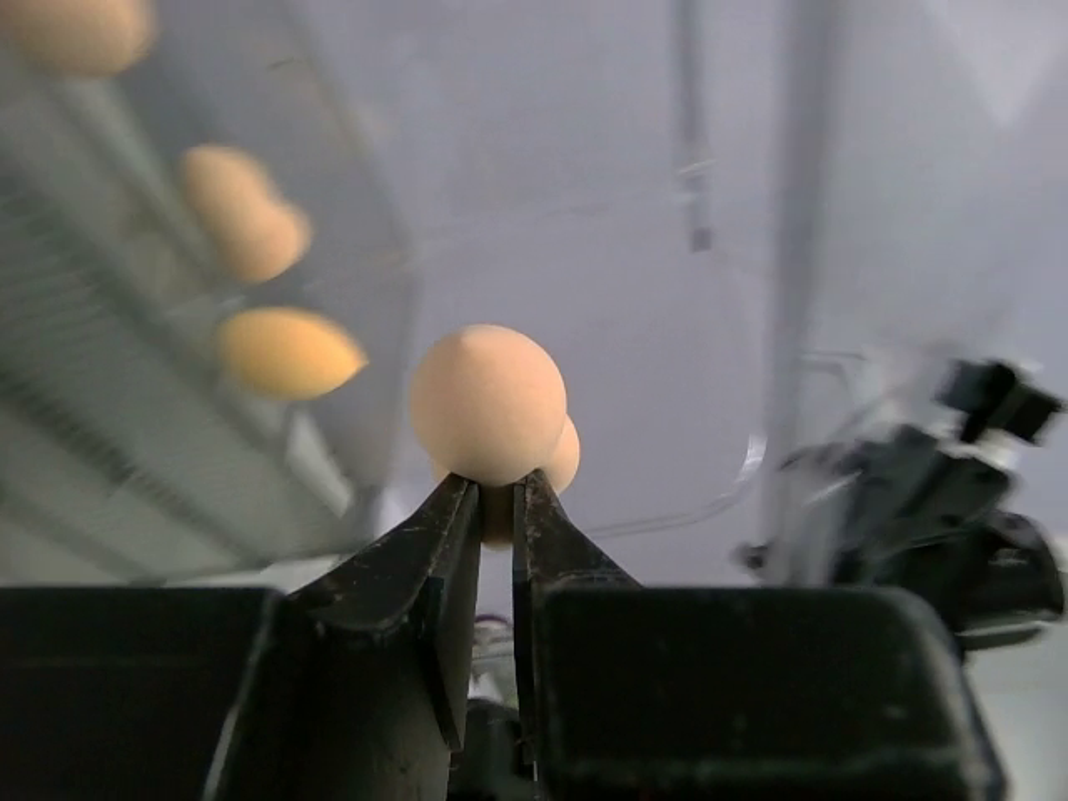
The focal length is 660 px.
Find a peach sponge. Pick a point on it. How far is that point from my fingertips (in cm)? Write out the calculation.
Where the fingertips would meet: pixel (497, 480), depth ~ 14.9 cm
Peach sponge: pixel (488, 401), depth ~ 12.2 cm
Ahead = object depth - fingertip depth = 12.2 - 14.9 = -2.7 cm
Right of the fingertips ~ -0.1 cm
Down from the fingertips ~ -1.8 cm
Total distance = sqrt(ahead**2 + right**2 + down**2) = sqrt((-2.7)**2 + (-0.1)**2 + (-1.8)**2) = 3.2 cm
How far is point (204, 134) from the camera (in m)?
0.264
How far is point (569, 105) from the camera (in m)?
0.301
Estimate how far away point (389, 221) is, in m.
0.339
